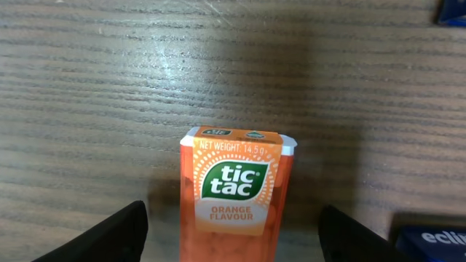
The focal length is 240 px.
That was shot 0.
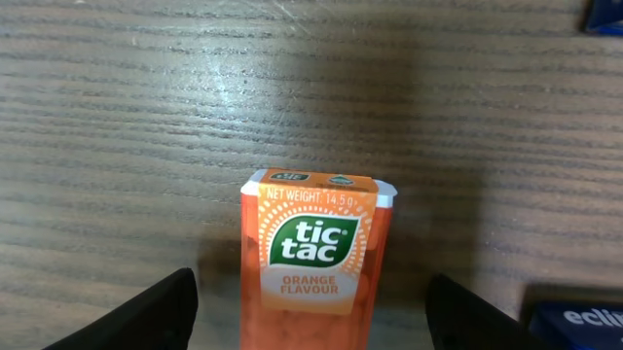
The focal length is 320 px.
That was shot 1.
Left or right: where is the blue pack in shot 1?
right

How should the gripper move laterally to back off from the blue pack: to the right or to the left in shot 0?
left

